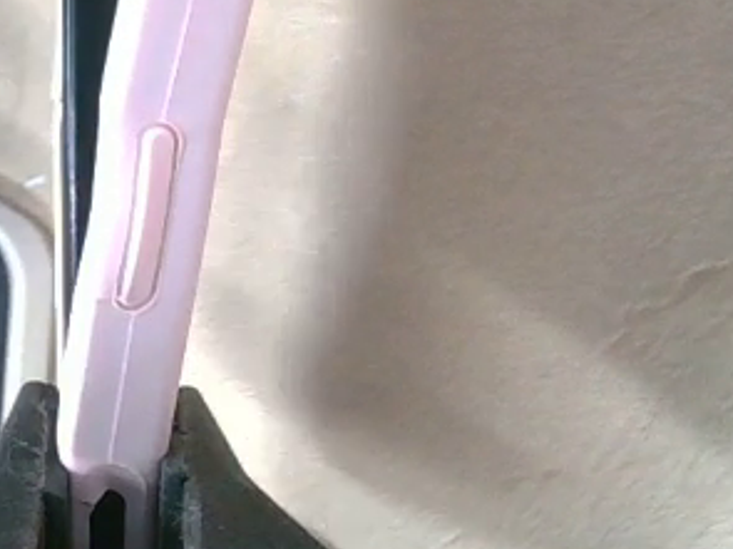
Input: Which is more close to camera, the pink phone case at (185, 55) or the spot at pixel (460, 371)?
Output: The pink phone case at (185, 55).
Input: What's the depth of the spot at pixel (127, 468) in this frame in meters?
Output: Approximately 0.109 metres.
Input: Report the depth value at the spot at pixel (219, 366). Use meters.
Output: Approximately 0.223 metres.
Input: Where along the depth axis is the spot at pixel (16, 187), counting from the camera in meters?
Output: Approximately 0.261 metres.
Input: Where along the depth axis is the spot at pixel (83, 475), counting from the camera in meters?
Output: Approximately 0.107 metres.
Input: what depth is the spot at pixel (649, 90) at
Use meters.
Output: Approximately 0.159 metres.
